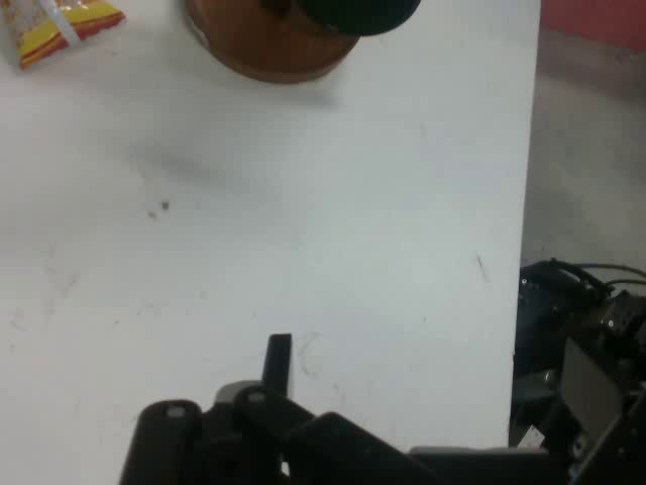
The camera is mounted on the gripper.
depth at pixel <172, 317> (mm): 411
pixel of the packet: <56, 24>
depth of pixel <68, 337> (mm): 393
